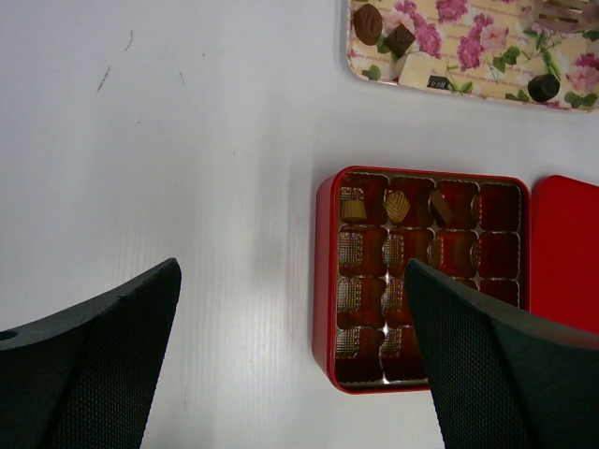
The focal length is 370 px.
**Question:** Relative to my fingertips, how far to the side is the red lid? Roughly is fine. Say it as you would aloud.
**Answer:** Right by twenty-nine centimetres.

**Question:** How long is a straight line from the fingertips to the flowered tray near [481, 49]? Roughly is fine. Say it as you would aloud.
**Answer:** Thirty-six centimetres.

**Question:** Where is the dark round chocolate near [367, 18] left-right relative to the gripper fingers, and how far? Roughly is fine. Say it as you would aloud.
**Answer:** Right by seven centimetres.

